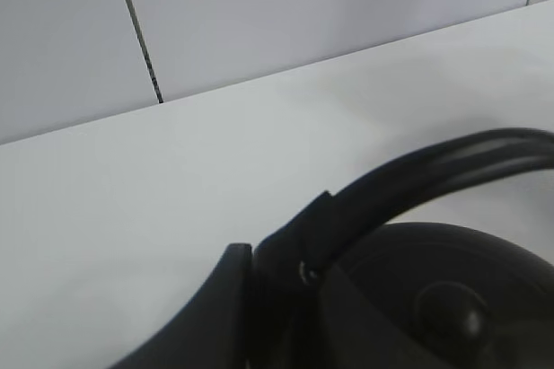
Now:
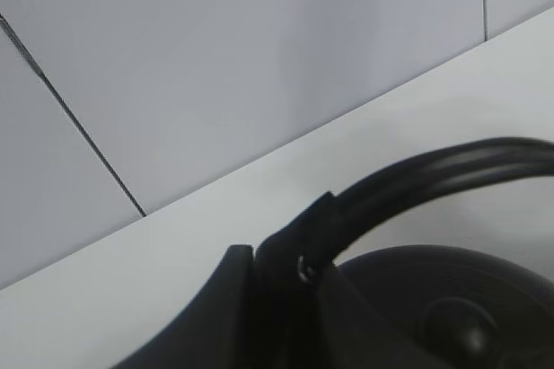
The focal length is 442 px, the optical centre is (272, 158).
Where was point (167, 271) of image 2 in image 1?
[189, 155]
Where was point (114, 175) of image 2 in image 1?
[142, 48]
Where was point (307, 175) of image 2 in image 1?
[342, 92]
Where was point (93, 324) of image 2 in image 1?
[106, 191]
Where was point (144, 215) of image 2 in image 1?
[161, 101]
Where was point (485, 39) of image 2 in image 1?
[527, 3]
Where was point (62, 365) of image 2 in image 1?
[69, 223]
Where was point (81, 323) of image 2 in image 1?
[91, 188]
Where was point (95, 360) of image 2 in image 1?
[109, 223]
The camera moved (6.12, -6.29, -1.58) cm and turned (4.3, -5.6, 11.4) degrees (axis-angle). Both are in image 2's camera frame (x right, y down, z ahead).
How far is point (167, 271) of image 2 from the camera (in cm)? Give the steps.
Same point in image 1: (189, 155)
Lens distortion: small
Corrected for the turn = (189, 155) rotated by (-4.3, 5.6, -11.4) degrees = (237, 200)
Parallax in y = 200 − 271 = -71 px
Pixels from centre = 200 − 158 = 42 px
Depth = (focal length × move down − pixels from centre × move ahead) ÷ parallax = (442 × (-6.29) − 42 × (-1.58)) ÷ (-71) = (-2780.18 − (-66.36)) ÷ (-71) = -2713.82 ÷ (-71) = 38.2 cm
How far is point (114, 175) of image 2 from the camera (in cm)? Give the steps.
Same point in image 1: (142, 48)
Lens distortion: small
Corrected for the turn = (142, 48) rotated by (-4.3, 5.6, -11.4) degrees = (174, 107)
Parallax in y = 107 − 175 = -68 px
Pixels from centre = 107 − 158 = -51 px
Depth = (focal length × move down − pixels from centre × move ahead) ÷ parallax = (442 × (-6.29) − (-51) × (-1.58)) ÷ (-68) = (-2780.18 − 80.58) ÷ (-68) = -2860.76 ÷ (-68) = 42.1 cm
